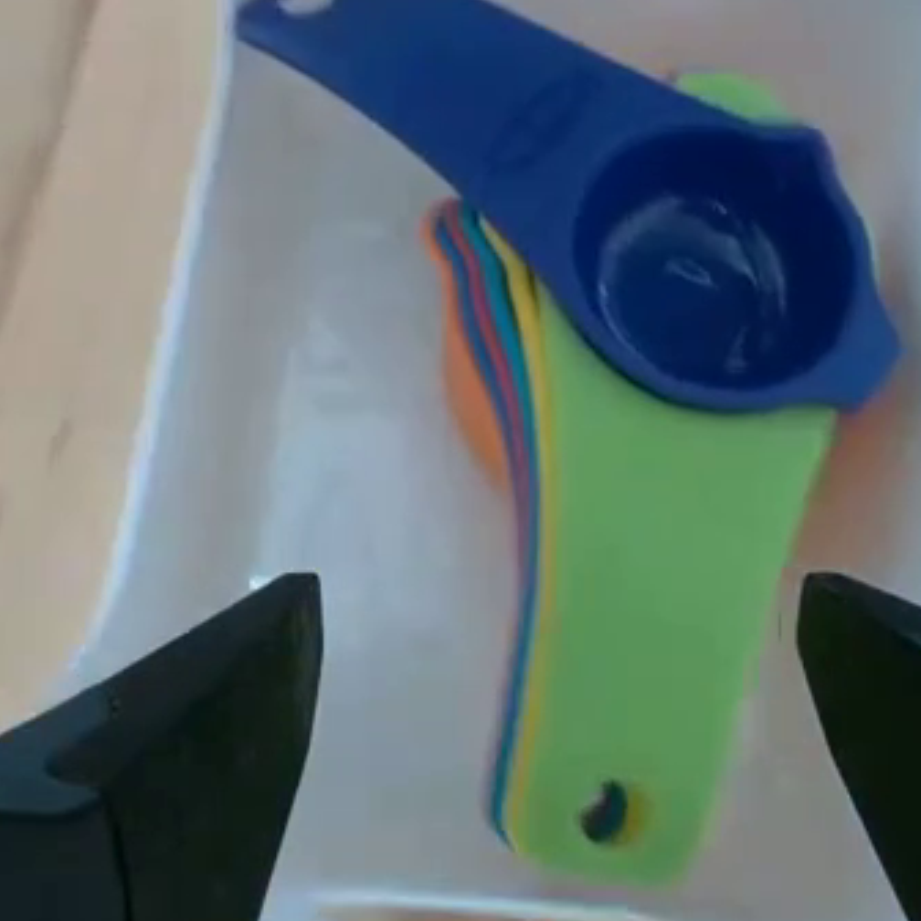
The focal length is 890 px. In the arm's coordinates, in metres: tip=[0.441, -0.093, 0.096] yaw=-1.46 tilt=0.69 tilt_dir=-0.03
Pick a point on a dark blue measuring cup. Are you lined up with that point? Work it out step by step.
Dark blue measuring cup: pixel (675, 215)
Going straight down, the gripper lands at: (529, 640)
Error right in the picture ≈ 0.028 m
Error up in the picture ≈ 0.078 m
Picture right, in the arm's axes = (cos(yaw), sin(yaw)) = (cos(-1.46), sin(-1.46)) = (0.111, -0.994)
Picture up, in the arm's axes = (-sin(yaw), cos(yaw)) = (0.994, 0.111)
Move = error right × picture right + error up × picture up = 0.028 × (0.111, -0.994) + 0.078 × (0.994, 0.111) = (0.081, -0.019) m
Goal = tip + move = (0.441, -0.093) + (0.081, -0.019) = (0.522, -0.112) m
Distance to move = √(0.081² + (-0.019)²) = 0.083 m
Lined up (within 0.02 m)? 0.083 ≥ 0.02, so no
